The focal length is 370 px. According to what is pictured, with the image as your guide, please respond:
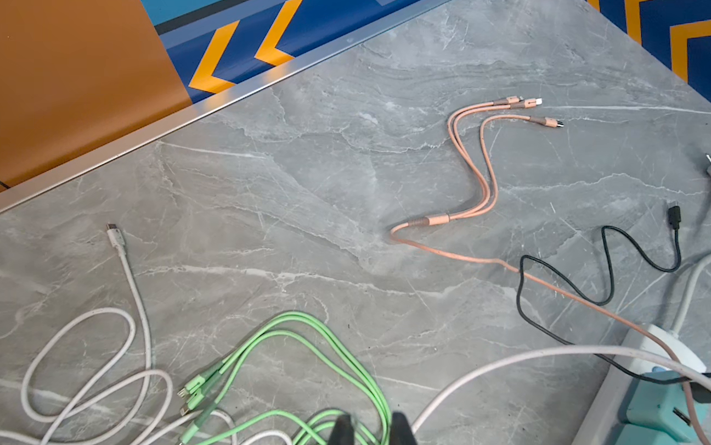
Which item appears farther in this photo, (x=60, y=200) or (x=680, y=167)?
(x=680, y=167)

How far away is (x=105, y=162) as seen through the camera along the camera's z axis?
1.314ft

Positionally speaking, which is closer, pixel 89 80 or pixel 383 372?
pixel 383 372

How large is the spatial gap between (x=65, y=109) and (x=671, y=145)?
25.95 inches

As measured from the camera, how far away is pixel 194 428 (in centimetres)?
28.4

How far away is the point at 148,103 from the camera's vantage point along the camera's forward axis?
424 mm

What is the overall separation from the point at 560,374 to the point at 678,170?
275 millimetres

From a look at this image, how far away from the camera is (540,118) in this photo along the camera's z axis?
41.9 centimetres

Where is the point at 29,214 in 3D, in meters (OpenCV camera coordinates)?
(-0.310, -0.007, 0.370)

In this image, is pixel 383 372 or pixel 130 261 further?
pixel 130 261

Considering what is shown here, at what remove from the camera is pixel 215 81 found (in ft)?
1.48

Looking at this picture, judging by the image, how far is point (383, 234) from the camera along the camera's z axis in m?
0.36

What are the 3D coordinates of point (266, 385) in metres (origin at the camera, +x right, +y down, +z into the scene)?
(-0.072, 0.126, 0.310)

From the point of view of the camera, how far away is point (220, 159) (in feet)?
1.30

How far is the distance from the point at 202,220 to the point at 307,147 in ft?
0.42

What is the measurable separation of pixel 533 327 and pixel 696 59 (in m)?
0.47

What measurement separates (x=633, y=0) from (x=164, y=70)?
0.65 metres

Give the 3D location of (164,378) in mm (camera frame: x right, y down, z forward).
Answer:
(-150, 116, 301)

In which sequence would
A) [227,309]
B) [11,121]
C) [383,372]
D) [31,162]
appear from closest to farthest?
[383,372] < [227,309] < [11,121] < [31,162]

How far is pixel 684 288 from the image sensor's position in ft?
1.09

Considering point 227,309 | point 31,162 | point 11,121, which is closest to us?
point 227,309

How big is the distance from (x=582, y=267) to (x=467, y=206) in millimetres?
125

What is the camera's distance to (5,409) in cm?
30.2
